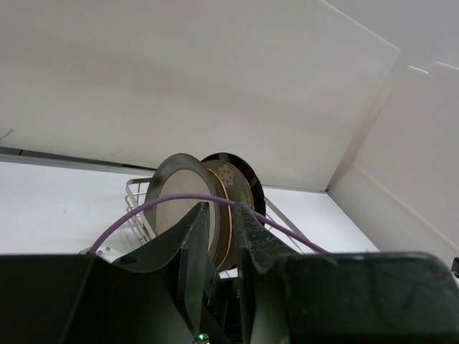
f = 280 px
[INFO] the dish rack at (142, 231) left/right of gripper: Left.
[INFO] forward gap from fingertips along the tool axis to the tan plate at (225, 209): 15.0cm.
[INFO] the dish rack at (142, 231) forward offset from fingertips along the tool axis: 16.3cm.
